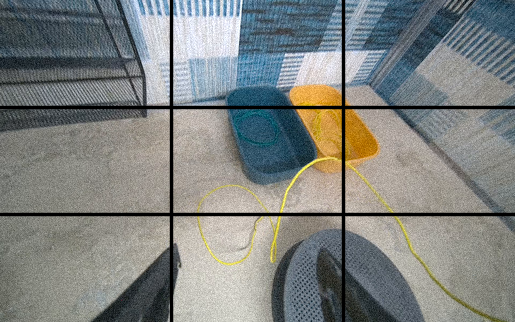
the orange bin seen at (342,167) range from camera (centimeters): 41.3
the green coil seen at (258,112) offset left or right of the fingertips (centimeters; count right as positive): 3.6
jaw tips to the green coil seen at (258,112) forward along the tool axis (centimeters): 44.3
